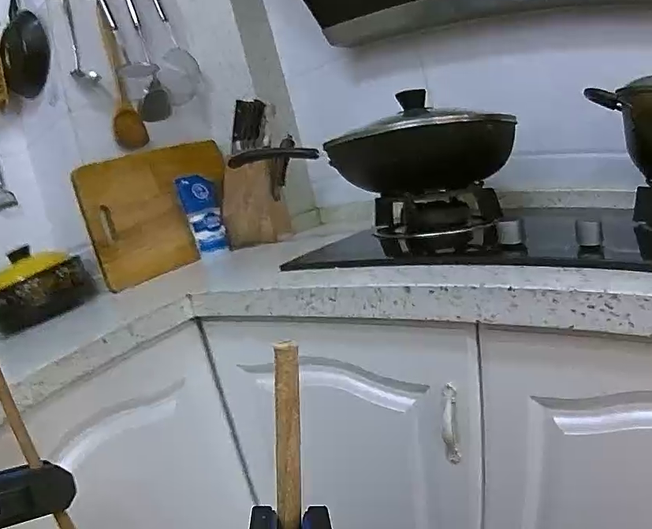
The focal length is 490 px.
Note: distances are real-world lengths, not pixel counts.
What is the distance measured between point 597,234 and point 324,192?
0.83 m

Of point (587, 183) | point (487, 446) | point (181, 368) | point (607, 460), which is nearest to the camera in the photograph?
point (607, 460)

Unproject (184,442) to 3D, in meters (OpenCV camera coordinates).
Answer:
(-0.229, 0.284, 0.723)

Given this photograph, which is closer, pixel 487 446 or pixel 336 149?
pixel 487 446

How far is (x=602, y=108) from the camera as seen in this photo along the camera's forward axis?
0.83 metres

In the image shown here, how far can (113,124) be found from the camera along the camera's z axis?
0.98 meters

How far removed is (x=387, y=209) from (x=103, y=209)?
0.56 m

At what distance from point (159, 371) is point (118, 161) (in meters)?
0.51

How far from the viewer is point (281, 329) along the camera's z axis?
66.6 cm

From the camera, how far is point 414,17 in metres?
0.93

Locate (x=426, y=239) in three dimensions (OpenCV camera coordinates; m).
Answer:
(0.147, -0.041, 0.712)

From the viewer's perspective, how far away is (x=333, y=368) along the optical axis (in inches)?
25.02

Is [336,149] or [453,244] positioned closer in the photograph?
[453,244]

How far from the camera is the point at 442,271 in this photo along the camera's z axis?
0.54 m

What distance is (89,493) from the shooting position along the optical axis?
57.0cm

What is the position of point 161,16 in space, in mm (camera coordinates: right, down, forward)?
(-379, -655, 1070)

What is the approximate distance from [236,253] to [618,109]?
2.640ft

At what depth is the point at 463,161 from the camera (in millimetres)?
703

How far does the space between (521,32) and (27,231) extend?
3.896ft

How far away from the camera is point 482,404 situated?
0.53 m

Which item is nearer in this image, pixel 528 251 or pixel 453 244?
pixel 528 251

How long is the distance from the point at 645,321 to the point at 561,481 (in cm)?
22.7

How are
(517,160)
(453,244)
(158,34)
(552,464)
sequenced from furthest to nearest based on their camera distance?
1. (158,34)
2. (517,160)
3. (453,244)
4. (552,464)
